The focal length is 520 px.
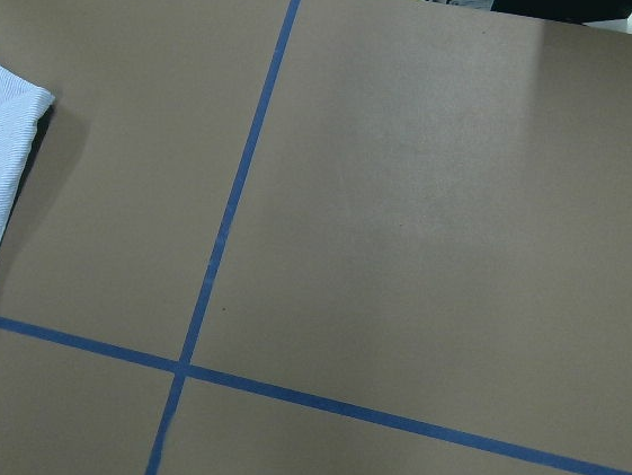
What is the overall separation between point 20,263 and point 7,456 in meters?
0.17

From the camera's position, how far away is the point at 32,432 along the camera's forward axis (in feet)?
1.46

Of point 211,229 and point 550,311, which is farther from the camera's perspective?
point 211,229

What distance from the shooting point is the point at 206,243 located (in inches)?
18.71

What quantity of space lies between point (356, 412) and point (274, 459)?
0.251 feet

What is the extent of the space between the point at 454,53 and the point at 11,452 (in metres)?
0.53

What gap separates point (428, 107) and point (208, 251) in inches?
9.64

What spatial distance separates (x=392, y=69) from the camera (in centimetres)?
50.5

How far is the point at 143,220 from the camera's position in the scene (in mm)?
486

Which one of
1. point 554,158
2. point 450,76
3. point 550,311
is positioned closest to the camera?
point 550,311

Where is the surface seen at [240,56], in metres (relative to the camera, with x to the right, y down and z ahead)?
(-0.075, -0.180, 0.523)

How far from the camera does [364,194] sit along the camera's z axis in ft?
1.56

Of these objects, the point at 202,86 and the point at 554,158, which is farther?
the point at 202,86

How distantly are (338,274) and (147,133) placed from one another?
232 millimetres

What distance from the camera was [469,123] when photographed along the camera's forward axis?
484 millimetres

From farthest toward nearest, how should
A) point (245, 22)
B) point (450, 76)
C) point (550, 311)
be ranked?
point (245, 22) > point (450, 76) > point (550, 311)

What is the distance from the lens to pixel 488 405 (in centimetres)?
41.9

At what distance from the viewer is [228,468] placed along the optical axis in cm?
42.3

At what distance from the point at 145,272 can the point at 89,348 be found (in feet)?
0.26

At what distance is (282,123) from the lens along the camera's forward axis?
19.69 inches

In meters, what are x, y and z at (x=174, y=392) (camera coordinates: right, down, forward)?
(-0.120, 0.131, 0.443)

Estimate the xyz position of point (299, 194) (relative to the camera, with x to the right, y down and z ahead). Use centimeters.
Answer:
(-1.5, -3.9, 48.0)

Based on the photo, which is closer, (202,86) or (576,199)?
(576,199)
